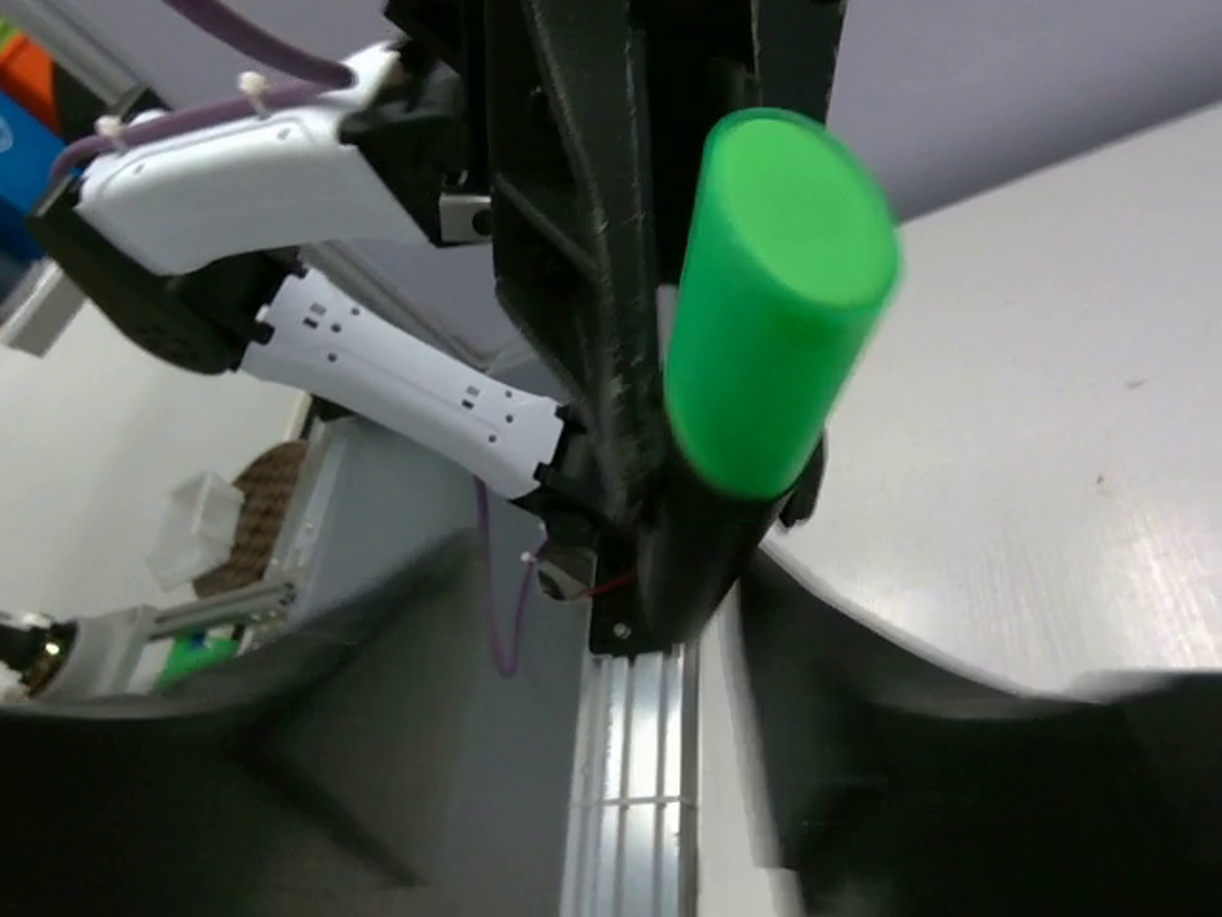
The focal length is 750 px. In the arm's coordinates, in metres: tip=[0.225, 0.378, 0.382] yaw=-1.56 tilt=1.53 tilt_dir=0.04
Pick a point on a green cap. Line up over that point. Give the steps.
Green cap: at (791, 268)
Going straight down, the gripper lands at: (969, 843)
Gap right in the picture: about 0.064 m (measured in the arm's xy plane; from this camera angle, the point appears left of the landing spot)
Gap up in the picture: about -0.026 m (measured in the arm's xy plane; from this camera angle, the point appears above the landing spot)
Picture right, in the arm's axes = (cos(yaw), sin(yaw)) = (cos(-1.56), sin(-1.56)) = (0.011, -1.000)
Picture up, in the arm's axes = (-sin(yaw), cos(yaw)) = (1.000, 0.011)
Move = gap right * picture right + gap up * picture up = 0.064 * (0.011, -1.000) + (-0.026) * (1.000, 0.011) = (-0.025, -0.064) m
New position = tip + move = (0.225, 0.378) + (-0.025, -0.064) = (0.200, 0.314) m
Length of the move = sqrt((-0.025)^2 + (-0.064)^2) = 0.069 m
Lined up to begin with (within 0.02 m)? 0.069 >= 0.02, so no
